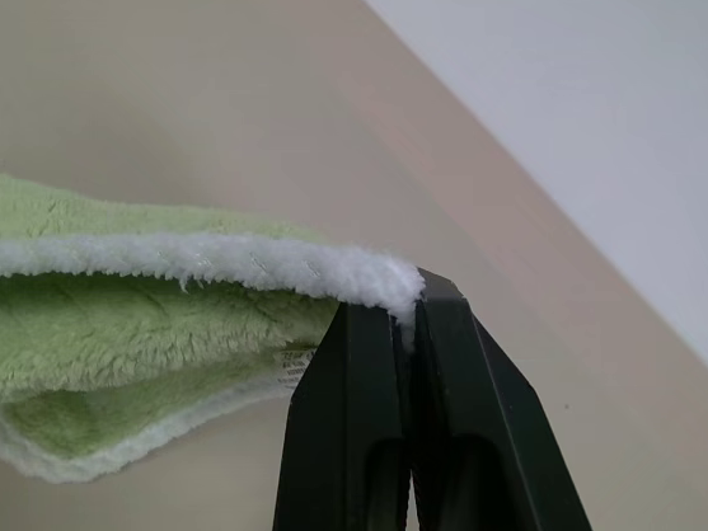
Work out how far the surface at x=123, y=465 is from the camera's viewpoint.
Around 18.6 centimetres.
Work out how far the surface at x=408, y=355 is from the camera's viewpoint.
Around 7.5 centimetres.
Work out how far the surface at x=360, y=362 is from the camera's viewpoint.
Around 6.7 centimetres.
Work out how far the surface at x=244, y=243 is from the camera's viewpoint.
Around 8.0 centimetres.
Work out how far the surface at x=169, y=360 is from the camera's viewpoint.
Around 9.7 centimetres.
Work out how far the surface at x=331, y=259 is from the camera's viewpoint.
Around 7.8 centimetres.
